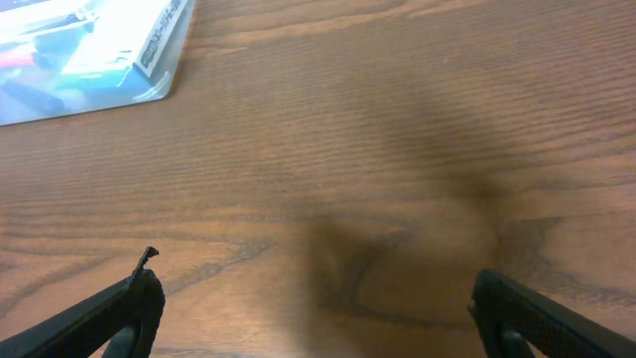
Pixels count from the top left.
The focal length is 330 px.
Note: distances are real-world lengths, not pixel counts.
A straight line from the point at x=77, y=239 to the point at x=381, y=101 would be 24.1 cm long.
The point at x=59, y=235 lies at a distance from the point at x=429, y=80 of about 29.3 cm.
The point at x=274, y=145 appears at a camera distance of 23.2 cm.
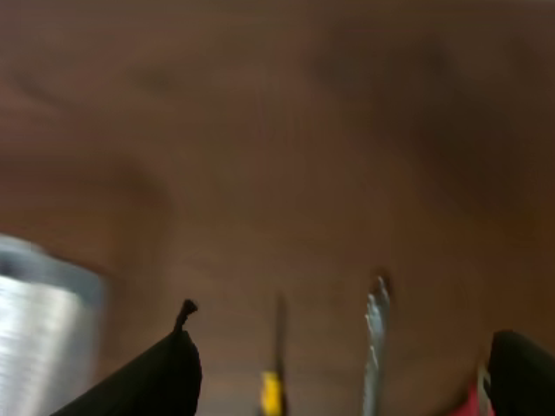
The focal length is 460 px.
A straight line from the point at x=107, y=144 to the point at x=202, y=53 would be 10.4 cm long.
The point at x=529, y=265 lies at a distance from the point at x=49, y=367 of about 33.4 cm.
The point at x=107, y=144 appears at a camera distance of 37.1 cm.
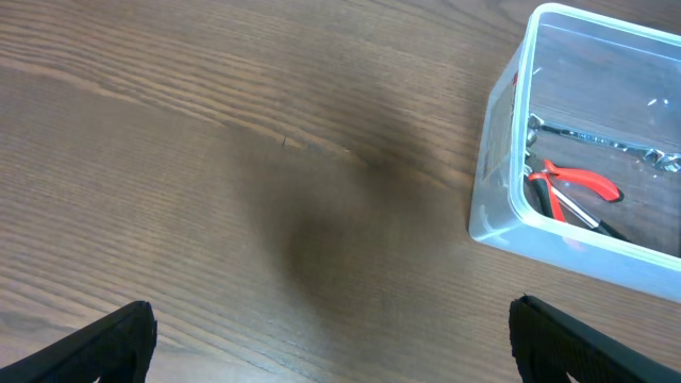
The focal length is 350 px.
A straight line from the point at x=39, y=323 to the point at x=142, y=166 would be 13.4 cm long.
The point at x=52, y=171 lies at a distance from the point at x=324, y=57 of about 26.0 cm.
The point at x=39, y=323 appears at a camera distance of 24.6 cm.
